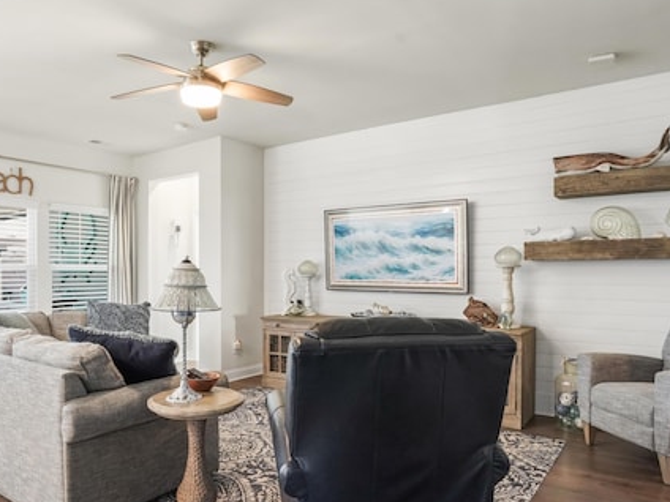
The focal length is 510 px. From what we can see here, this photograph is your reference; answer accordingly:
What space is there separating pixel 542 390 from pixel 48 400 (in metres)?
3.76

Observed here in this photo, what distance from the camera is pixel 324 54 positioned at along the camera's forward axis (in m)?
3.51

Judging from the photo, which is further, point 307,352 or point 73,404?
point 73,404

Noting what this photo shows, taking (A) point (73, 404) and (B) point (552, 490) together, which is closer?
(A) point (73, 404)

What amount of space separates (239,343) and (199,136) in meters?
2.36

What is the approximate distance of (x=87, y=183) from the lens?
610 cm

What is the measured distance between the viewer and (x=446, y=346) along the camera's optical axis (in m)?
1.78

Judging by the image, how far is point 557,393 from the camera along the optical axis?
420 centimetres

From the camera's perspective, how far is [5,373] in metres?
2.61

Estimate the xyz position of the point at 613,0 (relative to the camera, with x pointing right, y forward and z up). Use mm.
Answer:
(1505, 2892, 1357)

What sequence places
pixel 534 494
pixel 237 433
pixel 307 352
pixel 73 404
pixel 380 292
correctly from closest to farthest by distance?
pixel 307 352 → pixel 73 404 → pixel 534 494 → pixel 237 433 → pixel 380 292

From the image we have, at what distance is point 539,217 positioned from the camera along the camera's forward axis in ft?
14.5

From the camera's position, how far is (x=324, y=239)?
5.63 meters

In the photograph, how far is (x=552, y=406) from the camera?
14.3 ft

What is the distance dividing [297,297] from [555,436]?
290cm

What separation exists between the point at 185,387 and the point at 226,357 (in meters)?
3.16

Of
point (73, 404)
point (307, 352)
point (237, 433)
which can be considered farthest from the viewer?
point (237, 433)

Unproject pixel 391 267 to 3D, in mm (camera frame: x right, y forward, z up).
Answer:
(553, 5167, -170)

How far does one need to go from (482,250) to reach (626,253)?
117 cm

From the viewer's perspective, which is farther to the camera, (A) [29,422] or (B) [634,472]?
(B) [634,472]

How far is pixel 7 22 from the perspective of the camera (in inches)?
115

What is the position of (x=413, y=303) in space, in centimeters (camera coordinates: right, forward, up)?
(76, 508, -53)

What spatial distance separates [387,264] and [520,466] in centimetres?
239
